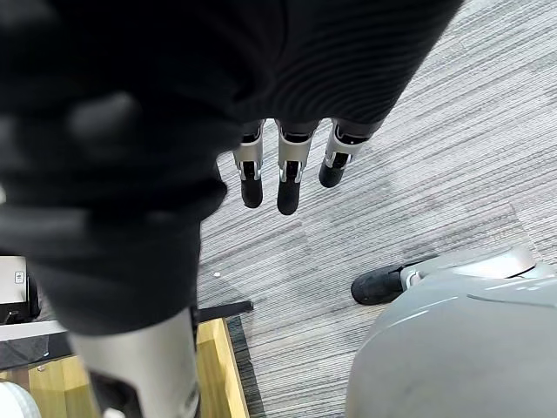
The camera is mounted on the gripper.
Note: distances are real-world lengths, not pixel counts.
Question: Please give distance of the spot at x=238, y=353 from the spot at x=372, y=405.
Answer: approx. 577 mm

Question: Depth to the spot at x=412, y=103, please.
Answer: approx. 560 mm

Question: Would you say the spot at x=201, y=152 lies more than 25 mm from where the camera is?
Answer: yes

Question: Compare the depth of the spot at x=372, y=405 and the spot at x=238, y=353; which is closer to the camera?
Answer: the spot at x=372, y=405

